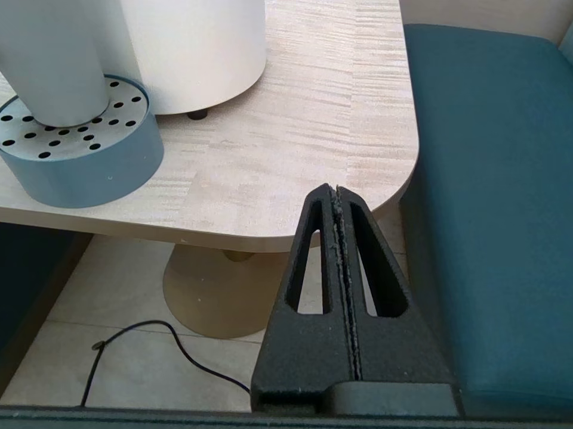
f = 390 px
How far off is the spot at (42, 187) from whoever took this picture?
Answer:
Maybe 29.6 centimeters.
Relative to the spot at (532, 229), how far back does the spot at (213, 279) sit?
Answer:
Estimated 39.1 centimeters.
How far away from the viewer does the spot at (479, 214) sit?
Answer:
About 71.7 centimeters.
What's the depth to the spot at (435, 171)?
Answer:
About 80.1 centimeters from the camera.
Which one is deeper in the image, the spot at (412, 140) or the spot at (470, 111)?
Answer:
Probably the spot at (470, 111).
